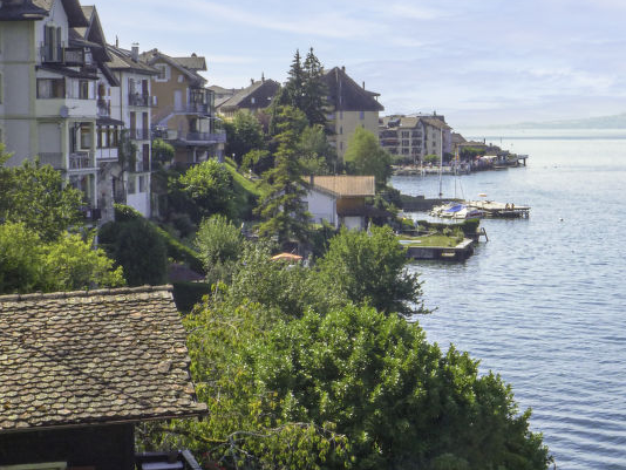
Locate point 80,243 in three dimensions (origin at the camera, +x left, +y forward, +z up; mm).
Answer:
(9619, 45051, -340)

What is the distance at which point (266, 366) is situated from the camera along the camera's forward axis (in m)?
30.1

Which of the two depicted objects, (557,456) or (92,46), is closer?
(557,456)

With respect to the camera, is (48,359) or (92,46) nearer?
(48,359)

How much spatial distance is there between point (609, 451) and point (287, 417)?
23169mm

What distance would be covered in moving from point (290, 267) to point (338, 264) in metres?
9.82

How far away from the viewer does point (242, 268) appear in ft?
174

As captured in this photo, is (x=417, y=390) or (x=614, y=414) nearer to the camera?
(x=417, y=390)

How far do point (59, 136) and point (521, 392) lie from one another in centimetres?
2861

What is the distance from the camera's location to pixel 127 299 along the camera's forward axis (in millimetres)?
19936

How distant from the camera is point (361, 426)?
2924 centimetres

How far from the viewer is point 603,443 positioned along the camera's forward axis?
157ft

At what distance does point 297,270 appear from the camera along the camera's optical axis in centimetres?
5178

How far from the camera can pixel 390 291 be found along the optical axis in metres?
64.0

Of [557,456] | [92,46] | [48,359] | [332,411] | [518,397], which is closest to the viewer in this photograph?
[48,359]

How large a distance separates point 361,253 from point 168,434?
133ft

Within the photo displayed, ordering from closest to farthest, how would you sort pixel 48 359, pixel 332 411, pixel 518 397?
pixel 48 359
pixel 332 411
pixel 518 397

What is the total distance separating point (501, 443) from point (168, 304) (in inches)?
549

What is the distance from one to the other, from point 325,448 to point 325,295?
25445 millimetres

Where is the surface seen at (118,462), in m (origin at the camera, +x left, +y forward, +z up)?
(3.17, 17.83, -3.72)

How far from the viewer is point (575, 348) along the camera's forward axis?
6710 cm

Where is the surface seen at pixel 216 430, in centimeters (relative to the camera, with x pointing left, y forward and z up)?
(231, 2592, -468)

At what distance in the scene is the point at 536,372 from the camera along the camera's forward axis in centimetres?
6072
